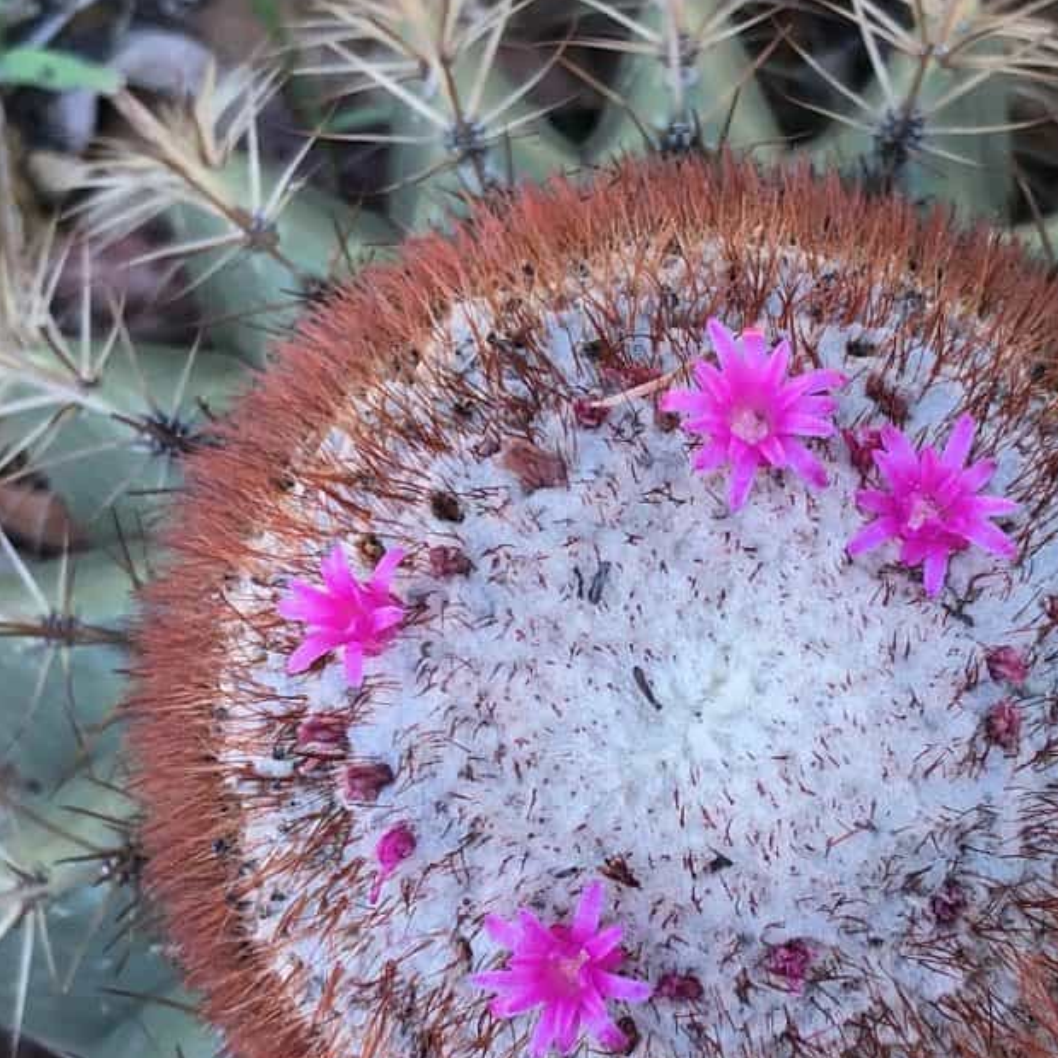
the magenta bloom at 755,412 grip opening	1.4 centimetres.
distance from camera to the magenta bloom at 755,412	22.7 centimetres.
